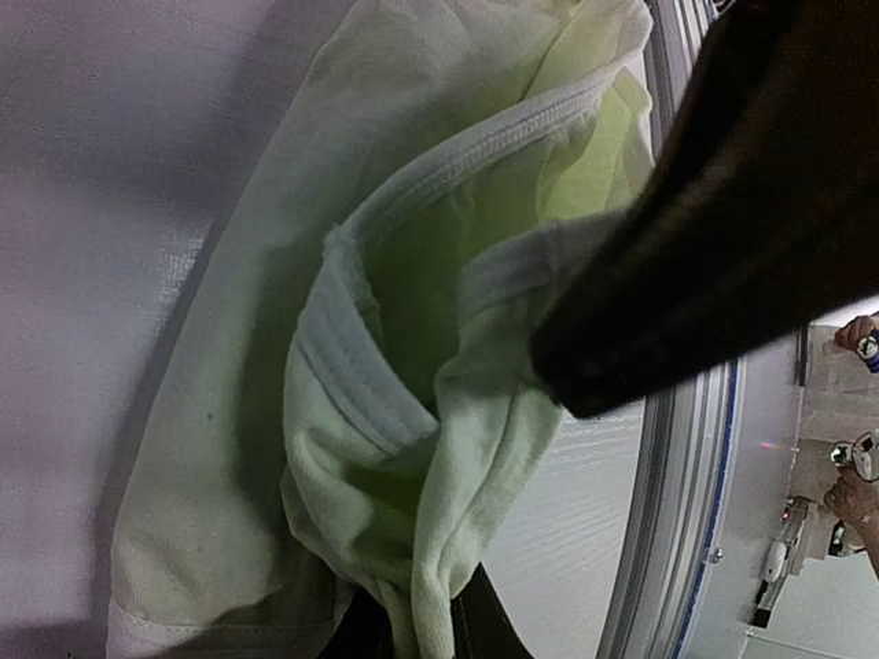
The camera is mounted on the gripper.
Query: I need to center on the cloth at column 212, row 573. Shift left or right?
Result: Left.
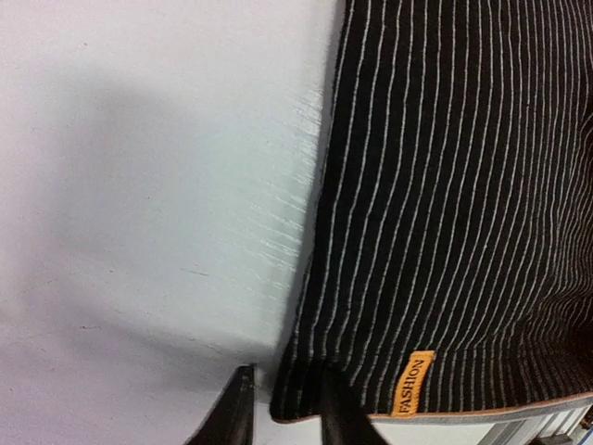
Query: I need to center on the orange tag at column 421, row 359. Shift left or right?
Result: Right.
